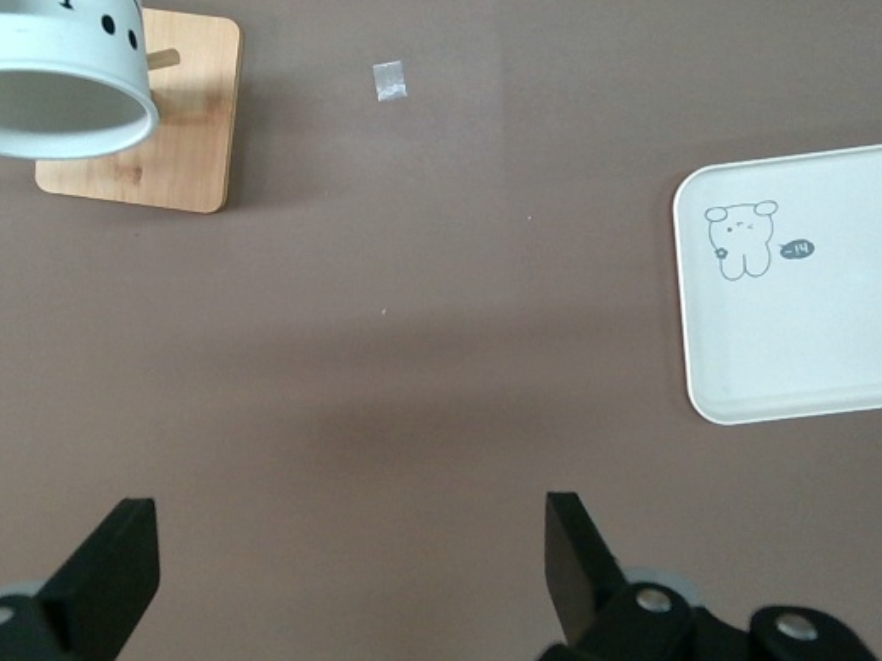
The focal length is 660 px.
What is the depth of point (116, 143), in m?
0.335
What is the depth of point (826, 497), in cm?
56.2
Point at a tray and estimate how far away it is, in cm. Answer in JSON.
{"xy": [804, 249], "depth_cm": 54.1}
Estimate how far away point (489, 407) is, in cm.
56.5
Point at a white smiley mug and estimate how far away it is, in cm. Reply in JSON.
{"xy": [31, 46], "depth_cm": 25.9}
